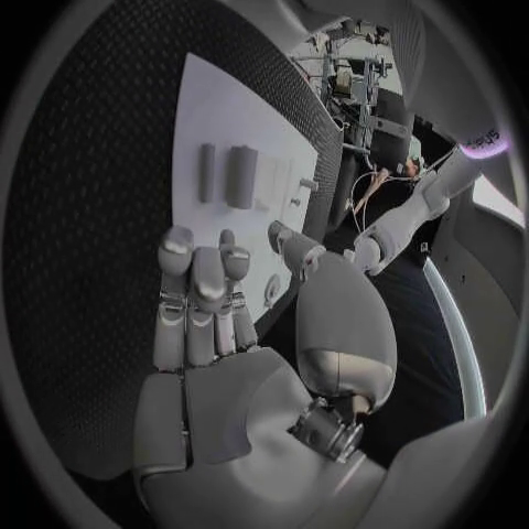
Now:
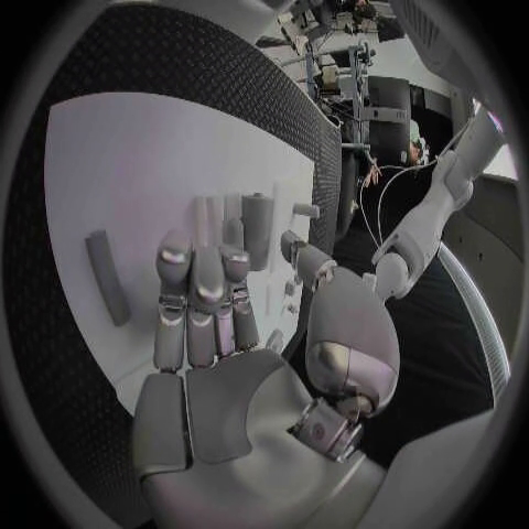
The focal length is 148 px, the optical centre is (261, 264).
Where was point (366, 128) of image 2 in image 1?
[369, 135]
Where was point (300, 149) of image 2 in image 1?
[306, 138]
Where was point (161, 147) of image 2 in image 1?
[238, 115]
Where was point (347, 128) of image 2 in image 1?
[352, 130]
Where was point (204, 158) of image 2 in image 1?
[257, 130]
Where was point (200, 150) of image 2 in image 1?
[255, 125]
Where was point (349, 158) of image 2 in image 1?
[350, 158]
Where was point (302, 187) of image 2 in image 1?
[306, 169]
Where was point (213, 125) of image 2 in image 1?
[263, 112]
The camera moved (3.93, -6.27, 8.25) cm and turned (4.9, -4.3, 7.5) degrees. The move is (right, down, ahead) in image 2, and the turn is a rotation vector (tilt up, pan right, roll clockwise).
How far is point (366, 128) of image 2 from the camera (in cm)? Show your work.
In image 1: (369, 135)
Lens distortion: too large to triangulate
Estimated depth ≈ 80.1 cm
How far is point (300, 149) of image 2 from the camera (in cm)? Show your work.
In image 1: (306, 138)
Lens distortion: too large to triangulate
Estimated depth ≈ 24.2 cm
